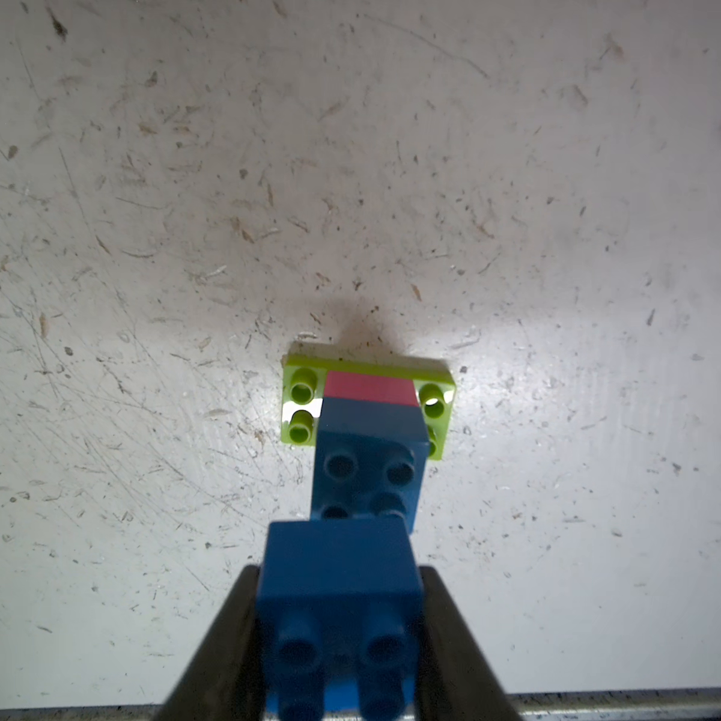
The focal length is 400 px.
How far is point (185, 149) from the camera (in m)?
0.130
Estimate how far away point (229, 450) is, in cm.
17.0
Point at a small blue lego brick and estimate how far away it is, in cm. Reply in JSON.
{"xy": [339, 584], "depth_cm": 7.1}
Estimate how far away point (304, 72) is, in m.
0.121
